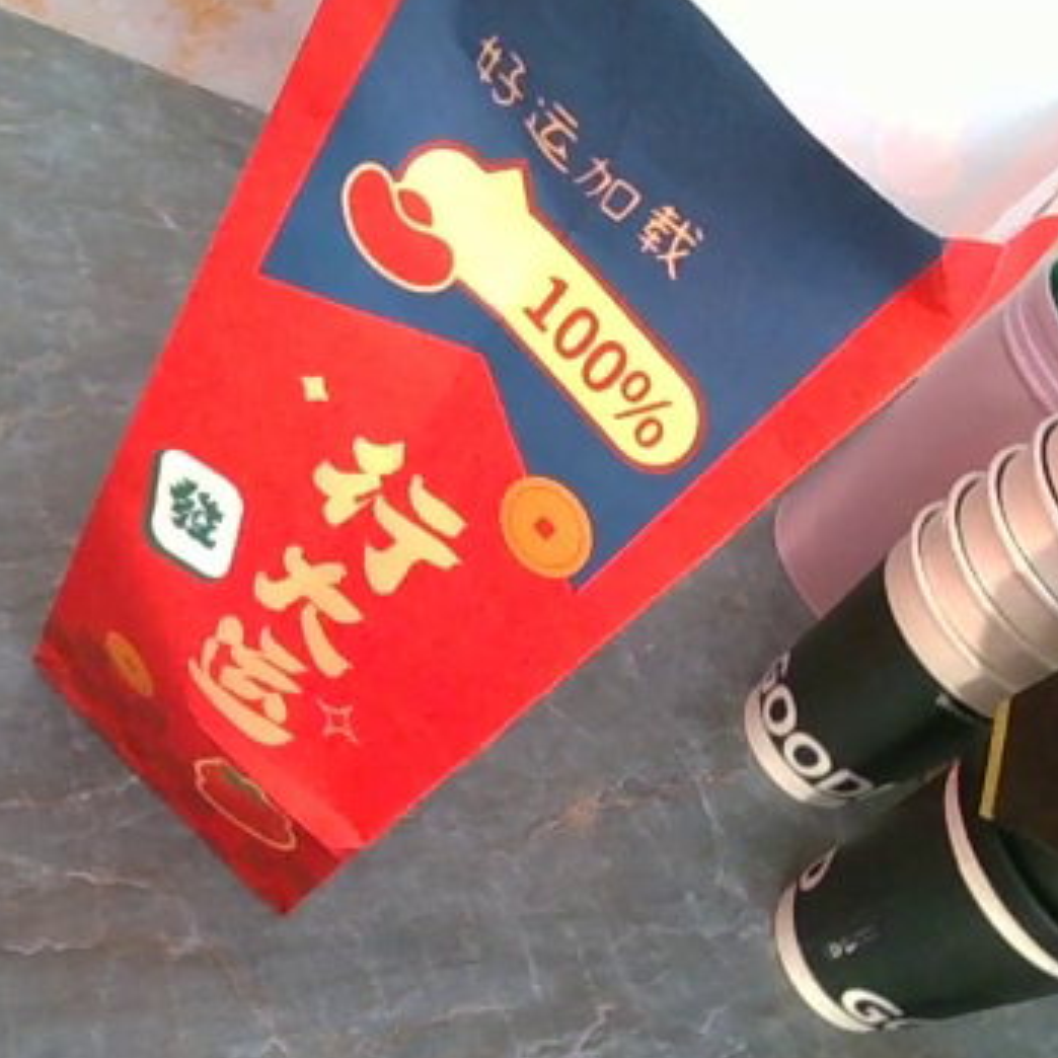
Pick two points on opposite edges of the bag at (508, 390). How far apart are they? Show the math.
Real size ≈ 10.9 cm
Edges: (271, 119), (674, 579)
Apparent size = √((674 − 271)² + (579 − 119)²) = 612 px
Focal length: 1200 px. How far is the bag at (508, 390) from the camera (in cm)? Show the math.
Distance from the camera = focal length × real size ÷ apparent size = 1200 × 10.9 ÷ 612 = 21.4 cm
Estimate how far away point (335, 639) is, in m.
0.279
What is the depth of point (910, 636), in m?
0.411
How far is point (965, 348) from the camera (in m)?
0.490
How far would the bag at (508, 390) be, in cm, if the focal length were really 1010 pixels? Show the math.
Distance from the camera = focal length × real size ÷ apparent size = 1010 × 10.9 ÷ 612 = 18.0 cm
